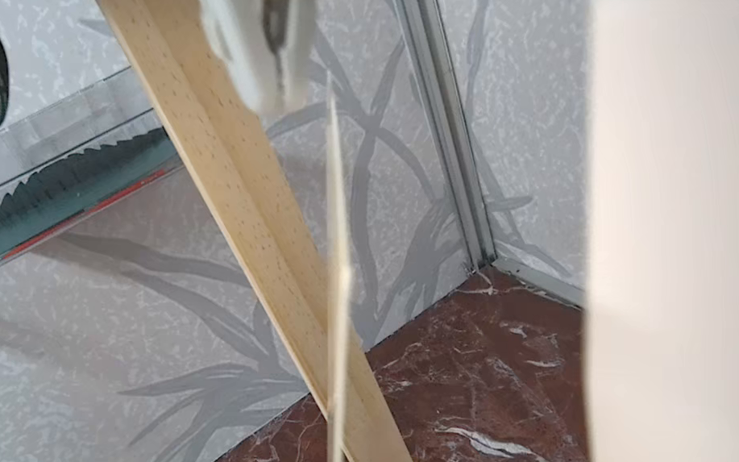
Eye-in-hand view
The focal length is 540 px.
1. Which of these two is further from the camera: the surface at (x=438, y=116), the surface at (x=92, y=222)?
the surface at (x=438, y=116)
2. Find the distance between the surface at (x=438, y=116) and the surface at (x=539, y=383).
33.4 cm
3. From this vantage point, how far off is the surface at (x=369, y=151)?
71.0 cm
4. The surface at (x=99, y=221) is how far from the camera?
57.1 cm
